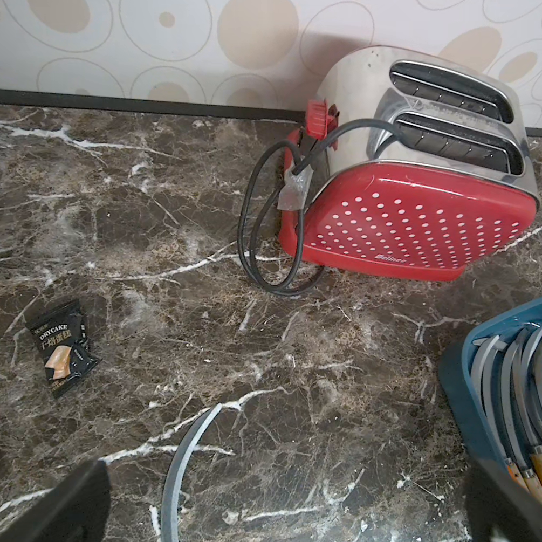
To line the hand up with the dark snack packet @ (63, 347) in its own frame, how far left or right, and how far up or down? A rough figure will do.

Left by 224 mm / down by 136 mm.

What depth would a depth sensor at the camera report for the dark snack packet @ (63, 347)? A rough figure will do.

362 mm.

